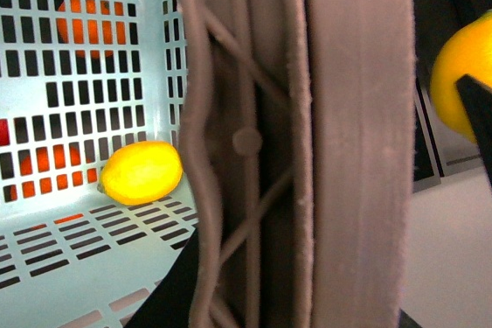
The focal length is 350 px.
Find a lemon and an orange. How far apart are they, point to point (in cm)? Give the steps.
Lemon: at (142, 171), depth ≈ 29.8 cm
Orange: at (25, 167), depth ≈ 29.3 cm
Offset across the image ≈ 9.9 cm
Depth offset = 29.8 − 29.3 = 0.5 cm
Total distance = √(offset across the image² + depth offset²) = √(9.9² + 0.5²) = 9.9 cm
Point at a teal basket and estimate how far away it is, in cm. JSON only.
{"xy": [66, 259], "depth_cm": 24.7}
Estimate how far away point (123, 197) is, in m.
0.30
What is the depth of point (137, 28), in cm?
33.3
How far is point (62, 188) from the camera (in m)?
0.31
